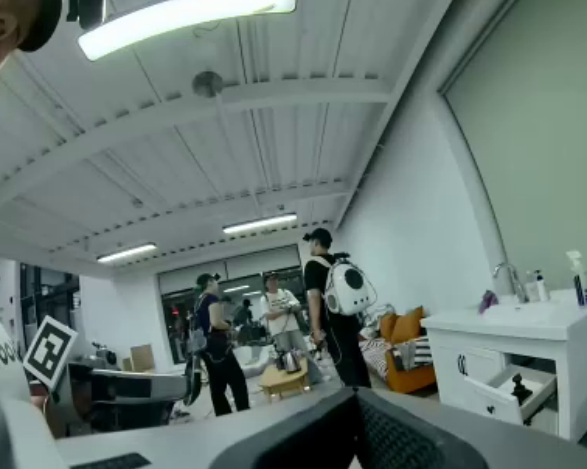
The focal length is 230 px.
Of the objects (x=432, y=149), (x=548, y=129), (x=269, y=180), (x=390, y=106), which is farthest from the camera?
(x=269, y=180)

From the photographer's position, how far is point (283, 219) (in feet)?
12.883

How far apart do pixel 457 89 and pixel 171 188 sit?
343.5 centimetres

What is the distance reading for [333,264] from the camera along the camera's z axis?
6.287 ft

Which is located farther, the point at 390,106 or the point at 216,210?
the point at 216,210

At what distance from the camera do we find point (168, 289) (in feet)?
15.691

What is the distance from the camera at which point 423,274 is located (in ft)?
6.897

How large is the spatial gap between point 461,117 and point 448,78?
373 millimetres

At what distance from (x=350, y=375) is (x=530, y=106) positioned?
2.360m

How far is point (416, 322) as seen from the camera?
209.3 cm

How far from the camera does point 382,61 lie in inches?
69.56

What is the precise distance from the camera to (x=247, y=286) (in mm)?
4615

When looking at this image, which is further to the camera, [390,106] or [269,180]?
[269,180]

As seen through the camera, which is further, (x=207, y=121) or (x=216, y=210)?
(x=216, y=210)

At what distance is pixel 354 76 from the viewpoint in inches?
76.16

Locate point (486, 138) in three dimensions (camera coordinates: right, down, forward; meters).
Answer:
(1.308, -0.753, 1.269)

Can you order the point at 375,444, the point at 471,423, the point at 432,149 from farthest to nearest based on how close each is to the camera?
the point at 432,149, the point at 375,444, the point at 471,423

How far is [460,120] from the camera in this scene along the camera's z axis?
1.506 m

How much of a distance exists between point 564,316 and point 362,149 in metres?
2.780

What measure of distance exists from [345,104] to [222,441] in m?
2.658

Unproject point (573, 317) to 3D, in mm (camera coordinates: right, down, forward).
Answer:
(964, 258, 407)

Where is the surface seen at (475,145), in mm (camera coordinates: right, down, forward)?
(1306, -739, 1384)

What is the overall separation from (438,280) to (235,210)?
3.068 m
